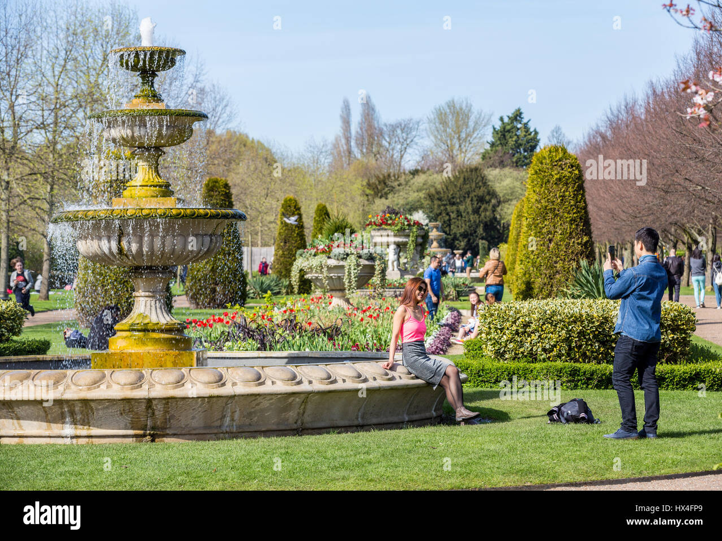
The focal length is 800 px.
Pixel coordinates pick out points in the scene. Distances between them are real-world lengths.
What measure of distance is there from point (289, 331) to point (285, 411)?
16.8ft

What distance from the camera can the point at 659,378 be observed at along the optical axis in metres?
9.26

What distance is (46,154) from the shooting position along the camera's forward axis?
24962 millimetres

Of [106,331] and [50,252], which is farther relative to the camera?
[50,252]

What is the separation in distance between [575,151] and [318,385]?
50852 mm

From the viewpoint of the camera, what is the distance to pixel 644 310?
621cm

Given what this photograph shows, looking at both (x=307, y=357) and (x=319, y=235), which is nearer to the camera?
(x=307, y=357)

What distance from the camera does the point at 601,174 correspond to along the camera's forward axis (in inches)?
1623

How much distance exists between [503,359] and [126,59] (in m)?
5.66

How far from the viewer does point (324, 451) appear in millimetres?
5766

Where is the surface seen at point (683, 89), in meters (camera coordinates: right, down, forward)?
(1.70, -0.95, 4.22)

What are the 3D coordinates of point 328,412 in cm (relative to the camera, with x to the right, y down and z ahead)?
(-27, 117, 660)

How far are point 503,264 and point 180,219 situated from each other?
936 cm

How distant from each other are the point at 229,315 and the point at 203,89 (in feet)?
86.5

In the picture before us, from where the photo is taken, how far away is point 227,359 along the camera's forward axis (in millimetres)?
9543

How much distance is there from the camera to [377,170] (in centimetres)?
5775

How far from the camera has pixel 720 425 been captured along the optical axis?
6.82 m

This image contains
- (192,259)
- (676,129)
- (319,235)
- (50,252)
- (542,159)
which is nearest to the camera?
(192,259)

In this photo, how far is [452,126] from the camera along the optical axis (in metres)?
57.5

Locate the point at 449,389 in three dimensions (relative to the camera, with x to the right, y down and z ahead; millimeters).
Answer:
(772, 1034, 6951)

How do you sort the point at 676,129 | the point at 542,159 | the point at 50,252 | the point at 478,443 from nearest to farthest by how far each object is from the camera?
the point at 478,443 < the point at 542,159 < the point at 676,129 < the point at 50,252

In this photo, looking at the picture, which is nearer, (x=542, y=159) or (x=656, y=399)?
(x=656, y=399)

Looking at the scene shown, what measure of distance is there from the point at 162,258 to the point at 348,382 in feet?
7.41
